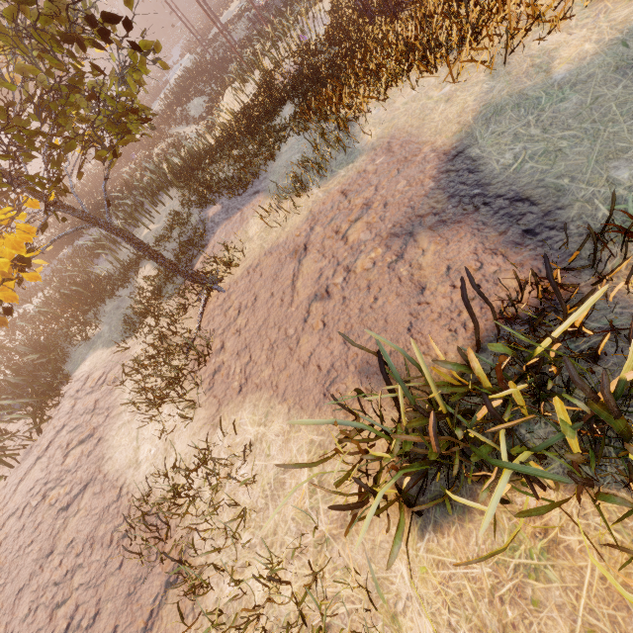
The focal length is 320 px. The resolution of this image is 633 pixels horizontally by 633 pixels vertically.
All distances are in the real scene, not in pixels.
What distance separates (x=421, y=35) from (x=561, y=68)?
365 centimetres

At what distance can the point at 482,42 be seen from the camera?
17.4ft

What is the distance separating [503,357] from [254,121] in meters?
14.2

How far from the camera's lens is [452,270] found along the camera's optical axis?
3.79 meters

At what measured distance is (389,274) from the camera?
4.36 metres

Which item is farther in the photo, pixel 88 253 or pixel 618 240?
pixel 88 253

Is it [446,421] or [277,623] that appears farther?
[277,623]

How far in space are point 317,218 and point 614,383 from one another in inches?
195

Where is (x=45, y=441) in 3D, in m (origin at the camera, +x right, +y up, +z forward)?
(-6.08, -2.81, 7.11)

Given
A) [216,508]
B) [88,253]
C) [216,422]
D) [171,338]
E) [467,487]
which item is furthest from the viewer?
[88,253]

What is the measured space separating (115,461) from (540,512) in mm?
6561

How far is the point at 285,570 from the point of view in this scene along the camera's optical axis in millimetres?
3383

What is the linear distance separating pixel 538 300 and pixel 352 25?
52.8ft

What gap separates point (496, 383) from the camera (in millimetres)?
2998

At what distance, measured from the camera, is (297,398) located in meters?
4.39

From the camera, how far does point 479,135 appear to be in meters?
4.46

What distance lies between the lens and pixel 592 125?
11.5 ft

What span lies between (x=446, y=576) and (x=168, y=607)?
11.2 ft

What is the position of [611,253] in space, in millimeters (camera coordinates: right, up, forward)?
(2642, 562, 2832)

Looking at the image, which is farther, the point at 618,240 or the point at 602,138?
the point at 602,138

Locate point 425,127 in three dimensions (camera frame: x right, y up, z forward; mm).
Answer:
(1807, 3132, 5234)

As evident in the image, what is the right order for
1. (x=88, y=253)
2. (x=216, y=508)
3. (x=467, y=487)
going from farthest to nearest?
(x=88, y=253) > (x=216, y=508) > (x=467, y=487)

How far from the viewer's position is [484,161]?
4.20 meters
